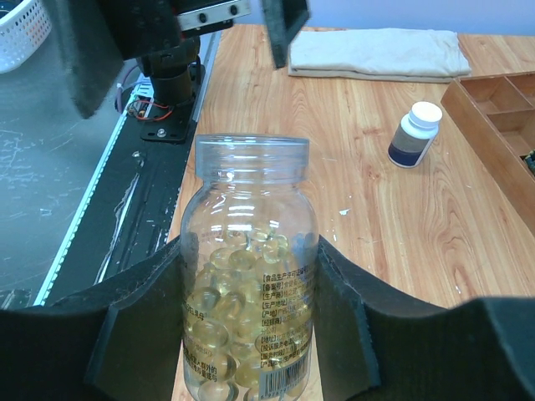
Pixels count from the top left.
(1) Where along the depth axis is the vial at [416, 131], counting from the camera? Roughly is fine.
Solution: 428 mm
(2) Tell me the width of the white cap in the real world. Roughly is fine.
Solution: 39 mm
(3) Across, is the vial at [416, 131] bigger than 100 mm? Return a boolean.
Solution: False
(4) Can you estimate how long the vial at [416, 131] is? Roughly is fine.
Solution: 95 mm
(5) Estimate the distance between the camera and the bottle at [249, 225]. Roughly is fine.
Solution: 99 mm
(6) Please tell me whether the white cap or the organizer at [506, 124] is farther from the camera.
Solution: The organizer
